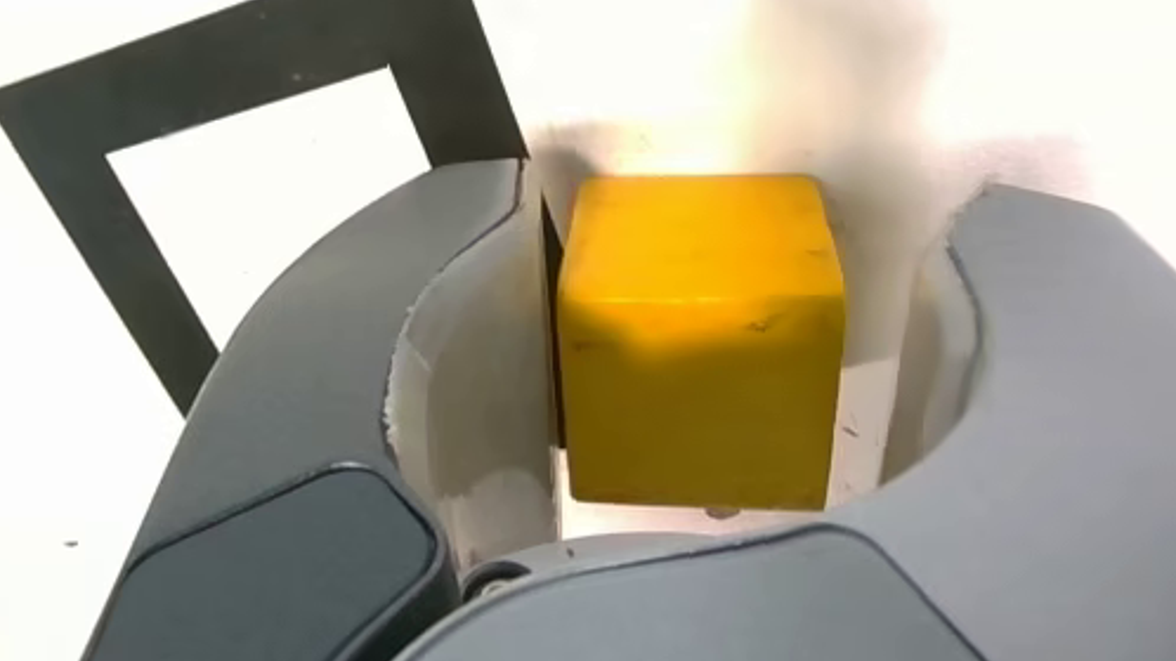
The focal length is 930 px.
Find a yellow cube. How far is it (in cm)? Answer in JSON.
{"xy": [697, 282], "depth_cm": 12.5}
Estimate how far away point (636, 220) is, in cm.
14.3
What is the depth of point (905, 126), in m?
0.15
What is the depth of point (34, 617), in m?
0.25
